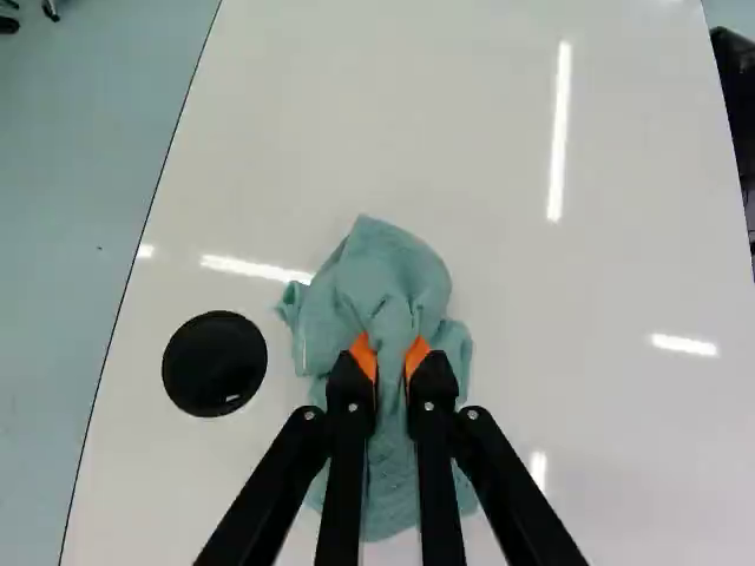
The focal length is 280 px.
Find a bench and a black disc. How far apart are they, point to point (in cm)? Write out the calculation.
Bench: at (472, 142), depth ≈ 28.8 cm
Black disc: at (215, 364), depth ≈ 24.4 cm
Difference across the image ≈ 32.2 cm
Depth difference = 28.8 − 24.4 = 4.4 cm
Distance = √(difference across the image² + depth difference²) = √(32.2² + 4.4²) = 32.5 cm
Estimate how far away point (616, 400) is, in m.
0.24
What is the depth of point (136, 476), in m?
0.23
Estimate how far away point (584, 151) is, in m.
0.29
